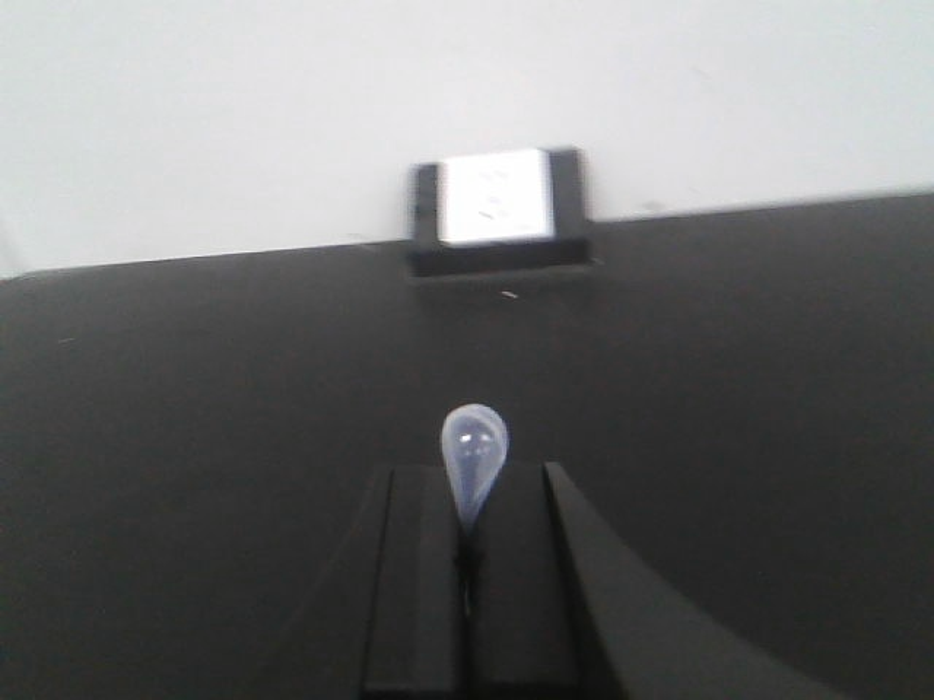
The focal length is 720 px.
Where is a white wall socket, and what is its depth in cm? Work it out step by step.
Location: (493, 196)
Edge pixels: (440, 201), (550, 193)
Apparent size = √((550 − 440)² + (201 − 193)²) = 110 px
Actual size ≈ 9.1 cm
Distance from the camera = focal length × actual size / apparent size = 720 × 9.1 / 110 = 59.6 cm
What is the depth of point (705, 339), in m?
0.451
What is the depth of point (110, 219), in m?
0.693
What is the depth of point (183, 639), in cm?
30.9
